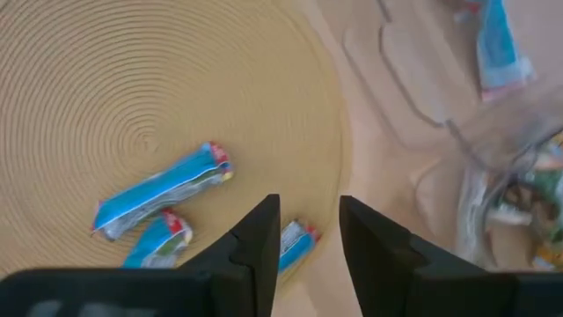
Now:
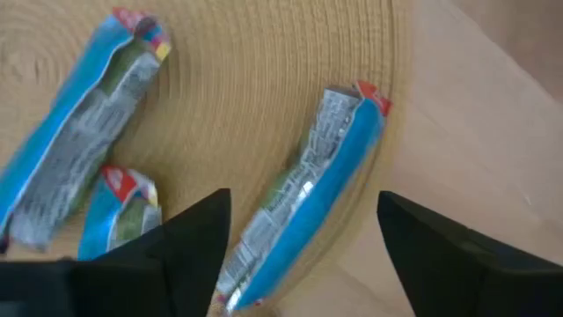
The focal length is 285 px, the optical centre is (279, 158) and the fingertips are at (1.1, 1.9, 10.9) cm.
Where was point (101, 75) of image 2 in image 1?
[195, 177]
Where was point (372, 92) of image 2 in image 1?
[313, 230]
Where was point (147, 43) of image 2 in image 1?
[222, 169]
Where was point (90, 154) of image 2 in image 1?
[162, 202]
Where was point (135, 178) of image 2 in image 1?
[182, 223]
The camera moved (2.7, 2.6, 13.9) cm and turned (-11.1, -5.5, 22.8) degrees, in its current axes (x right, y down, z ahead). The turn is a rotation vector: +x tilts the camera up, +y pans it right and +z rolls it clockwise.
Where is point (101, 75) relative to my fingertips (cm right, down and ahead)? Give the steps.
Match in image 1: (195, 177)
Lens distortion: small
Without the rotation = (195, 177) rotated by (11.1, 5.5, -22.8) degrees = (226, 148)
Disparity in x = 226 - 101 = 125 px
Pixels from centre = 226 - 279 = -53 px
Depth = (focal length × move right - pixels from centre × move ahead) / disparity = (285 × 2.7 - (-53) × 13.9) / 125 = (769.5 - (-736.7)) / 125 = 1506.2 / 125 = 12.0 cm
Right of the camera ≈ -7.6 cm
Down from the camera ≈ -3.6 cm
From the fingertips = (right, down, depth) - fingertips = (-7.6, -3.6, 12.0) - (1.1, 1.9, 10.9) = (-8.7, -5.5, 1.1) cm
Would closing now pinch that exact spot? no
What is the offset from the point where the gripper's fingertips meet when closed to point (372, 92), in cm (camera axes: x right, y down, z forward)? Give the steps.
Match in image 1: (313, 230)
Lens distortion: small
Without the rotation = (313, 230) rotated by (11.1, 5.5, -22.8) degrees = (354, 152)
Disparity in y = 152 - 92 = 60 px
Pixels from centre = 152 - 158 = -6 px
Depth = (focal length × move down - pixels from centre × move ahead) / disparity = (285 × 2.6 - (-6) × 13.9) / 60 = (741 - (-83.4)) / 60 = 824.4 / 60 = 13.7 cm
Right of the camera = (x - centre x) × depth / focal length = (372 - 279) × 13.7 / 285 = 4.5 cm
Down from the camera = (y - centre y) × depth / focal length = (92 - 158) × 13.7 / 285 = -3.2 cm
From the fingertips = (right, down, depth) - fingertips = (4.5, -3.2, 13.7) - (1.1, 1.9, 10.9) = (3.4, -5.1, 2.8) cm
Would closing now pinch that exact spot? no
